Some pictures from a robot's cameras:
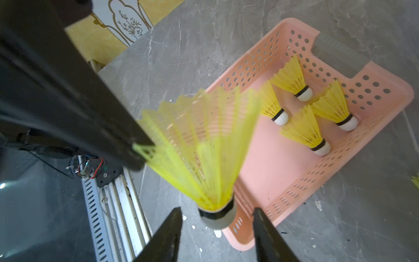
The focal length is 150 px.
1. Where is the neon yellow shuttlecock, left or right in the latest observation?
right
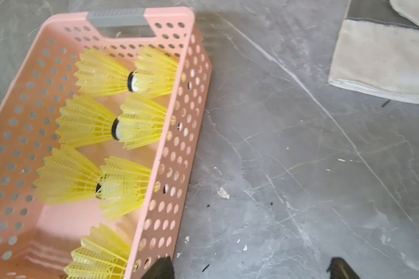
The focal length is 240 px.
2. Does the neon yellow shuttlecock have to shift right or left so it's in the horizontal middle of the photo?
right
